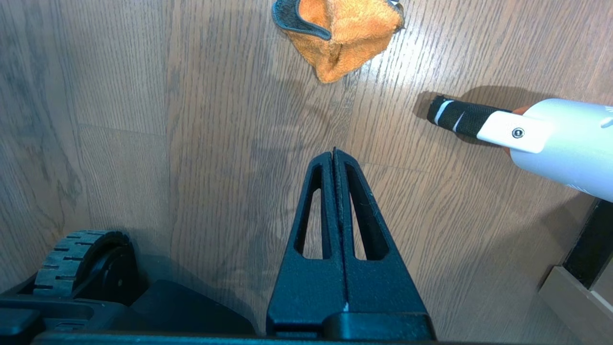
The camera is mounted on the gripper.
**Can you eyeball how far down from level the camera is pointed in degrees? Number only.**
69

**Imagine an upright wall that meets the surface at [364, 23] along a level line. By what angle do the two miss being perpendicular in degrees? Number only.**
7

